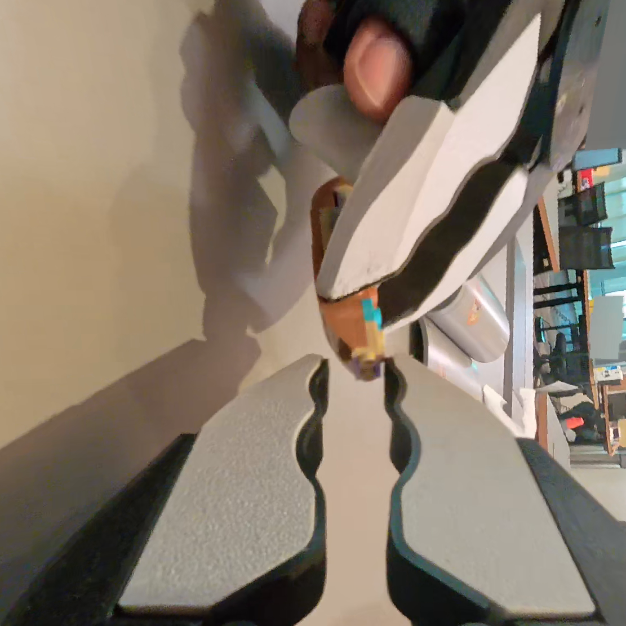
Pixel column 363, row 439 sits 0.23m from the camera.
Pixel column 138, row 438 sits 0.13m from the camera.
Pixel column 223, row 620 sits 0.06m from the camera.
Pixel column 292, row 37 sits 0.24m from the camera.
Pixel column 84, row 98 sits 0.14m from the camera.
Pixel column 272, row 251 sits 0.19m from the camera.
